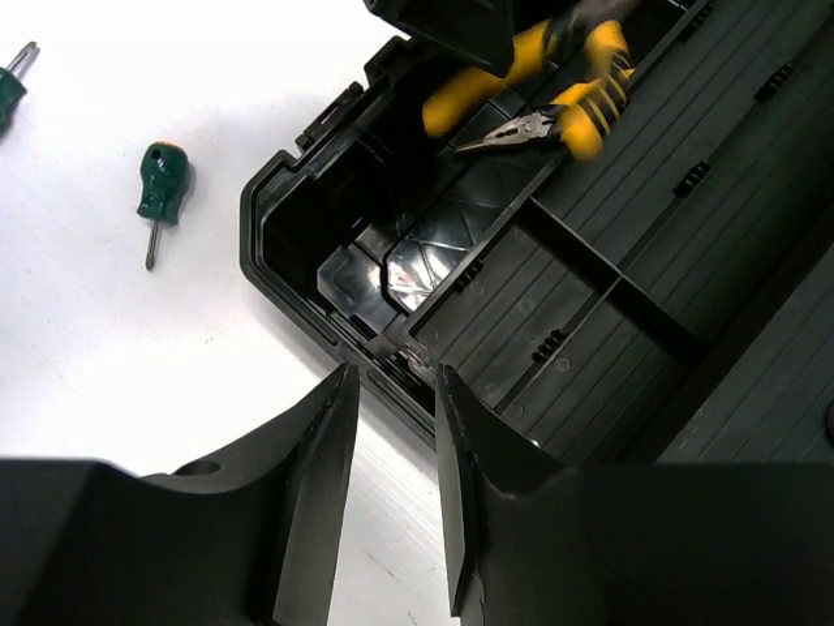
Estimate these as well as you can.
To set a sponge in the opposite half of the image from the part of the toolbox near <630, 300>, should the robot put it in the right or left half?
left

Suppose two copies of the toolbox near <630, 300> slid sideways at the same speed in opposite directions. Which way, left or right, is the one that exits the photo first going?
right

